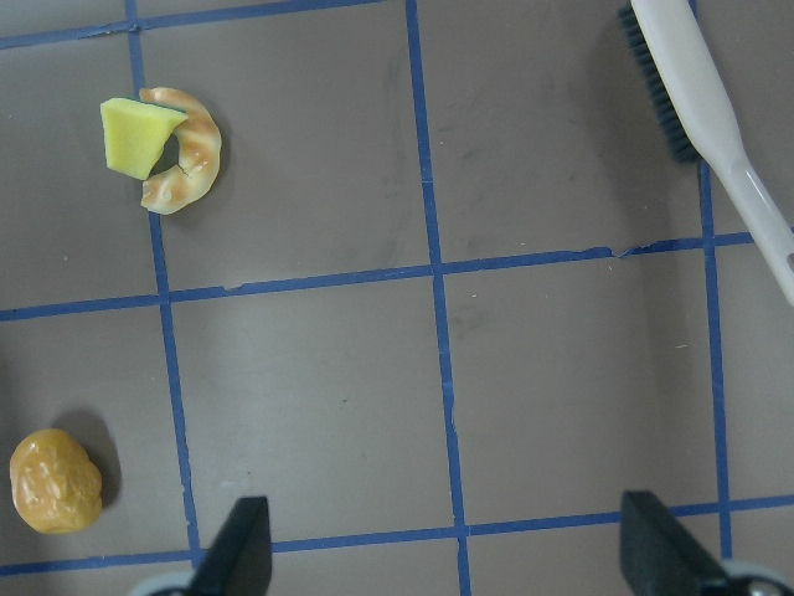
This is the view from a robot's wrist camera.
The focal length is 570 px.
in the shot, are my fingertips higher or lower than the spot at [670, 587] higher
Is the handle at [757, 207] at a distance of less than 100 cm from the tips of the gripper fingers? yes
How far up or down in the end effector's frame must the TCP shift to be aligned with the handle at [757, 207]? up: 10.1 cm
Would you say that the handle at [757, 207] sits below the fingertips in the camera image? no
